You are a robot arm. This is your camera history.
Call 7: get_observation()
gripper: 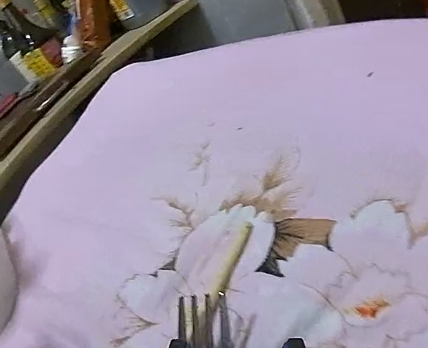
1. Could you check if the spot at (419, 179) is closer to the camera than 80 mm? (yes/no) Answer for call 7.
No
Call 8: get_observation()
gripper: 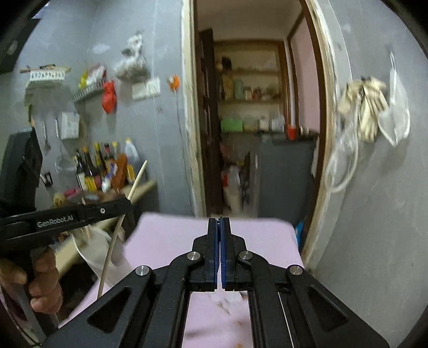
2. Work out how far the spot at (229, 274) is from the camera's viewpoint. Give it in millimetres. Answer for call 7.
153 mm
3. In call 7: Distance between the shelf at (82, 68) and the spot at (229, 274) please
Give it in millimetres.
560 mm
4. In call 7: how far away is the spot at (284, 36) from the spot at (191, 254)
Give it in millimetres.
202 mm
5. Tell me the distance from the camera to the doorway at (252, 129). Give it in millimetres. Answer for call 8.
1841 mm
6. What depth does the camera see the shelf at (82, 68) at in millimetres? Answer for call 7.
609 mm
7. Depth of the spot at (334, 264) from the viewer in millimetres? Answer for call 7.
131 mm
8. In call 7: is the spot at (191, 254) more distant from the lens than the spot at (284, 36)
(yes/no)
No
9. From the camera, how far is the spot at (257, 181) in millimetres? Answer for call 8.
1253 mm
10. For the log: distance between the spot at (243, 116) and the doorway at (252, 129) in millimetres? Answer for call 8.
230 mm
